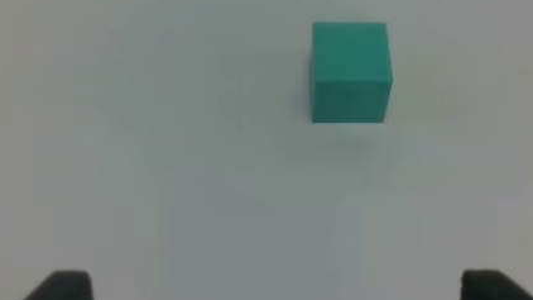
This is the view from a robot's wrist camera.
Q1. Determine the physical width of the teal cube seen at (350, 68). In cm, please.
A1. 4.2 cm

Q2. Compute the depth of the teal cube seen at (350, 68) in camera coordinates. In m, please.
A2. 0.396 m

